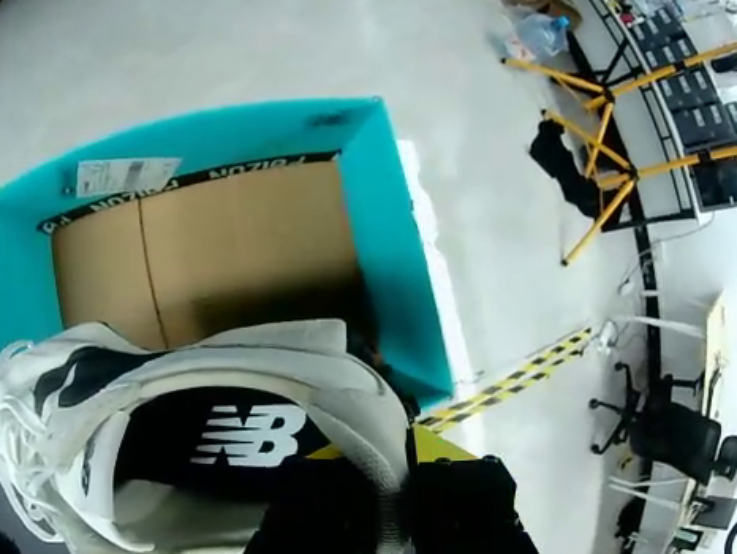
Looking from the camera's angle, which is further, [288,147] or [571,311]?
[571,311]

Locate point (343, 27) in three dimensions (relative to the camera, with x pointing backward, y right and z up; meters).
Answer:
(-1.318, -0.147, 1.237)

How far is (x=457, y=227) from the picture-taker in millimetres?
1431

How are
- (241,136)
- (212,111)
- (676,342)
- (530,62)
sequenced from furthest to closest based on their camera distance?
(676,342) > (530,62) > (241,136) > (212,111)

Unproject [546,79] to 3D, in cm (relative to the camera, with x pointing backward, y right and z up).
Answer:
(-182.1, 120.4, 143.1)

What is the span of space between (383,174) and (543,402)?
1.714m

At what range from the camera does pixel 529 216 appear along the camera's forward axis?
1.600 metres

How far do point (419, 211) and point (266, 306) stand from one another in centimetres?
109.5

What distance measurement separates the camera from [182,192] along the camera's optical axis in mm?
351

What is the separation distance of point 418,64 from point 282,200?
148.9 centimetres

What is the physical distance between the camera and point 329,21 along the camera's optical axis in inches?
50.98

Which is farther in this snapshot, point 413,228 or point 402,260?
point 402,260

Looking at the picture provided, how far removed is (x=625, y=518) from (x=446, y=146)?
3.605m

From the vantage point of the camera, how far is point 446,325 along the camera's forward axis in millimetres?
1371

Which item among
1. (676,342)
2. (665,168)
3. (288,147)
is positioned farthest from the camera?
(676,342)

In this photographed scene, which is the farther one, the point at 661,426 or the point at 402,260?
the point at 661,426

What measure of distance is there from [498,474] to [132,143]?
1.064ft

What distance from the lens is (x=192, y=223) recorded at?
354 mm

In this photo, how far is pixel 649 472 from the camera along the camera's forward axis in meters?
1.881

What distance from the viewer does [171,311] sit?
13.29 inches

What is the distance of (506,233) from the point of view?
1.532 metres

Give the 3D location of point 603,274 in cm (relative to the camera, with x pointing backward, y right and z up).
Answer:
(-182.4, 154.4, 4.9)

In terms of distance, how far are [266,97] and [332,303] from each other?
1.146 metres
